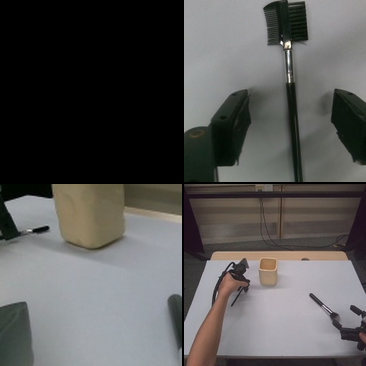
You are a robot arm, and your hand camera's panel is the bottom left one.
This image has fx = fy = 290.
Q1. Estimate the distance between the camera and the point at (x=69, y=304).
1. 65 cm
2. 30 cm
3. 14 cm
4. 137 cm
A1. 2

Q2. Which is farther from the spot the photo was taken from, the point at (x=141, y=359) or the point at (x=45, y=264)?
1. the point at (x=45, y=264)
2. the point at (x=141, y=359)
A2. 1

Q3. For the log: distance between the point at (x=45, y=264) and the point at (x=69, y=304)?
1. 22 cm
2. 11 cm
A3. 2

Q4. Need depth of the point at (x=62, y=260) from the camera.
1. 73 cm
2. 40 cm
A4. 2

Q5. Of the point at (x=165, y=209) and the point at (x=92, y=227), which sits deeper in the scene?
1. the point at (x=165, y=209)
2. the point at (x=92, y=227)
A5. 1

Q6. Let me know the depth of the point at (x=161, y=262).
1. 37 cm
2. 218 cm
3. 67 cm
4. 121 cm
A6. 1

